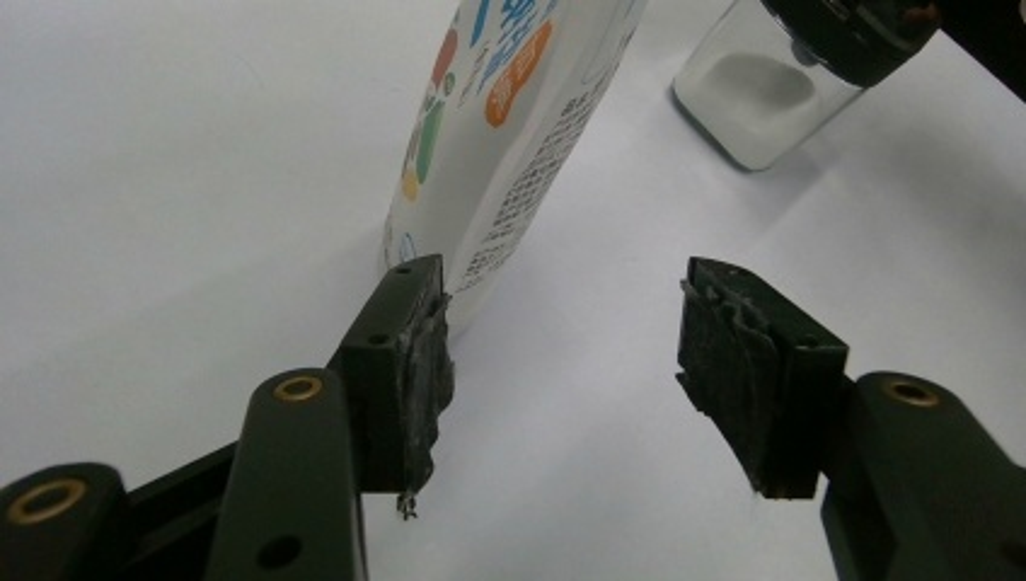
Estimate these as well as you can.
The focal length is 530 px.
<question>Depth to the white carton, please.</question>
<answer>about 10.2 centimetres</answer>
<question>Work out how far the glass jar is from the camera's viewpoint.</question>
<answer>about 24.4 centimetres</answer>
